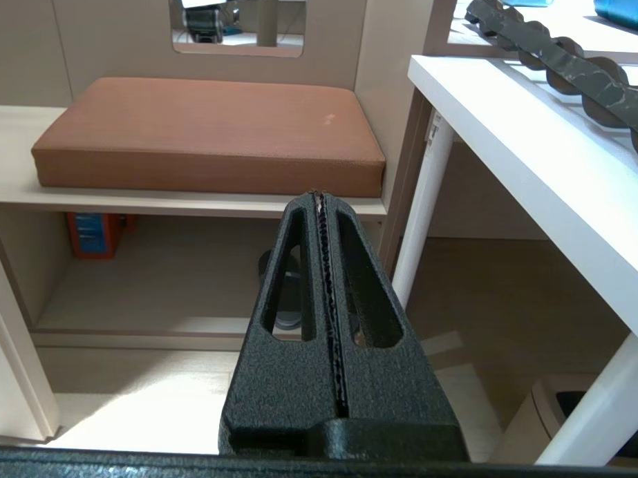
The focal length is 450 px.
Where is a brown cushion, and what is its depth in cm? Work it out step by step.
Position in the image: (209, 133)
Endpoints: (46, 130), (376, 141)
Size in pixels = sqrt((376 - 46)**2 + (141 - 130)**2) = 330 px
Real size ~ 69.1 cm
Depth = focal length * real size / size in pixels = 450 * 69.1 / 330 = 94.2 cm
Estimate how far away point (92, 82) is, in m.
1.223
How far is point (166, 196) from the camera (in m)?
0.906
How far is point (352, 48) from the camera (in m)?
1.194
